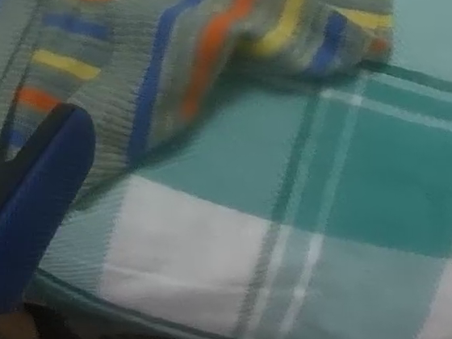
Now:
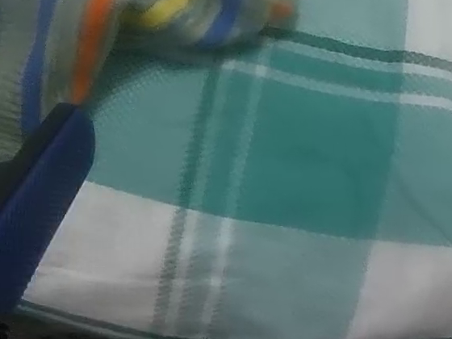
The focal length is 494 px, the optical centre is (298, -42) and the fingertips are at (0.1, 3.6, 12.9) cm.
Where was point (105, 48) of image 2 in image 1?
[215, 72]
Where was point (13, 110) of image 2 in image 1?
[124, 125]
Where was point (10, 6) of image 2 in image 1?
[120, 27]
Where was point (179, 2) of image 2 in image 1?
[285, 33]
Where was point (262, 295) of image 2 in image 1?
[339, 306]
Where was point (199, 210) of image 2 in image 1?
[291, 225]
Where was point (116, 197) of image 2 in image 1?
[213, 210]
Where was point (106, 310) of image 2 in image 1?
[190, 314]
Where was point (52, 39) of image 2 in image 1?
[168, 62]
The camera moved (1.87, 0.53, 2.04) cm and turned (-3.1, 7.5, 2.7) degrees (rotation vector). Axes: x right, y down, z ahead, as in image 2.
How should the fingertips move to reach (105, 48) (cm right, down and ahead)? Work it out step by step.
Same point in image 1: (215, 72)
Lens distortion: too large to triangulate
Depth by eye ≈ 20.2 cm
Right of the camera ≈ -8.5 cm
Down from the camera ≈ 3.9 cm
From the fingertips = (right, down, depth) - fingertips = (-8.5, 3.9, 20.2) - (0.1, 3.6, 12.9) = (-8.6, 0.3, 7.3) cm
Would the fingertips close on that exact spot? no
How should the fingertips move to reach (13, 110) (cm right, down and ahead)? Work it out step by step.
Same point in image 1: (124, 125)
Lens distortion: too large to triangulate
Depth by eye ≈ 17.9 cm
Right of the camera ≈ -12.2 cm
Down from the camera ≈ 6.5 cm
From the fingertips = (right, down, depth) - fingertips = (-12.2, 6.5, 17.9) - (0.1, 3.6, 12.9) = (-12.3, 2.9, 5.0) cm
Would the fingertips close on that exact spot? no
